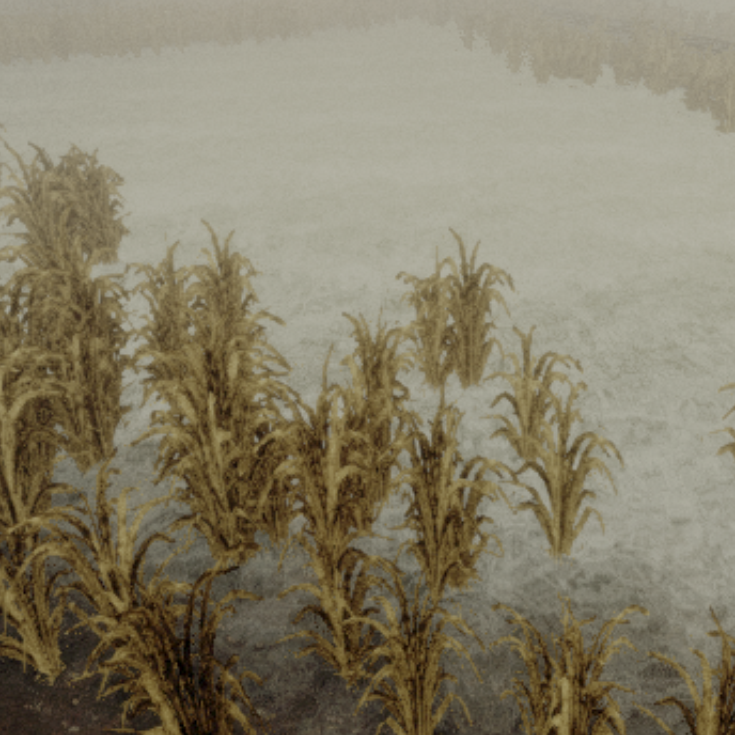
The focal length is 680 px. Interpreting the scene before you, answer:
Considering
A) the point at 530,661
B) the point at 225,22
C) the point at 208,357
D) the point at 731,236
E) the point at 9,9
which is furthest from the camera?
the point at 9,9

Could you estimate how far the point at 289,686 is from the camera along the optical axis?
5.01 meters

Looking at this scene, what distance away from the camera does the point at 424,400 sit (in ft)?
24.8

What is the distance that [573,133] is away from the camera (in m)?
16.9

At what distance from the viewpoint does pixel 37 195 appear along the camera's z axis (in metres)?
9.96

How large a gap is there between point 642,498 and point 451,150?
1196cm

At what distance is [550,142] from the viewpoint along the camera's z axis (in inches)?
641

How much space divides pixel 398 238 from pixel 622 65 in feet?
43.5

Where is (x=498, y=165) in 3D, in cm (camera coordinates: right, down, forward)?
(300, -462, 1485)

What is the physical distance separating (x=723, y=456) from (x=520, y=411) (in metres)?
2.09

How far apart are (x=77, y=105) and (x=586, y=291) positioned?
1822 centimetres

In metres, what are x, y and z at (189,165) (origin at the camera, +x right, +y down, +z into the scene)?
(-3.93, -4.65, 15.89)

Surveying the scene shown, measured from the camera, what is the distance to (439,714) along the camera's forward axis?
4.27m

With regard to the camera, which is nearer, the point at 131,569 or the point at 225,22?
the point at 131,569

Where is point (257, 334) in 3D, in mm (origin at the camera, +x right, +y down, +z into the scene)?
(-1096, -403, 7549)

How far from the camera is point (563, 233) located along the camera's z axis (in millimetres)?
11321

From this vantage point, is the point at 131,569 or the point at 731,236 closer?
the point at 131,569

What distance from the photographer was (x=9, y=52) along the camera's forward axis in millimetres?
28419

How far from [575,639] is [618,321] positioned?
609 cm

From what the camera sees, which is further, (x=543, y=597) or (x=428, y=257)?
(x=428, y=257)

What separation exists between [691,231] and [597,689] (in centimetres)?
966

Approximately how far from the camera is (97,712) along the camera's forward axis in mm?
5064

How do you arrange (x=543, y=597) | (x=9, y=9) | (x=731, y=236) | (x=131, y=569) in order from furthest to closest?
1. (x=9, y=9)
2. (x=731, y=236)
3. (x=543, y=597)
4. (x=131, y=569)
